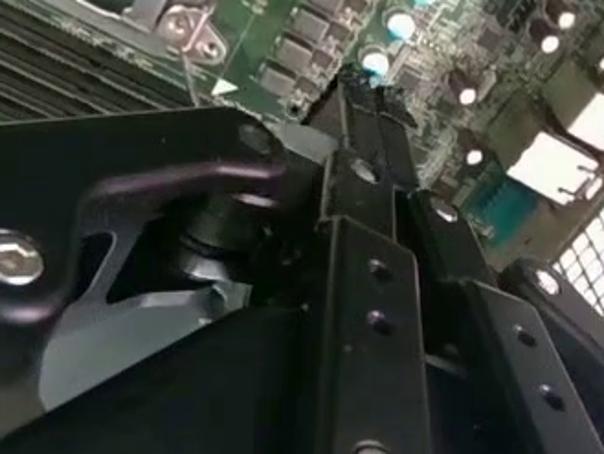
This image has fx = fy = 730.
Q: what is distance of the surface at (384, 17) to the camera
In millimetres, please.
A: roughly 211 millimetres
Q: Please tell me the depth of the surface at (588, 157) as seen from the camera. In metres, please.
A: roughly 0.207 metres
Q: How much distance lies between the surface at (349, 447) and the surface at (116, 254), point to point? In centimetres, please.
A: roughly 4.4 centimetres
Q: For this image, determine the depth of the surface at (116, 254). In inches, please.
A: roughly 3.8 inches
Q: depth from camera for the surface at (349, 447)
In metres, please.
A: roughly 0.065 metres
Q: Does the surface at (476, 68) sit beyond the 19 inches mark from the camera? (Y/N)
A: N
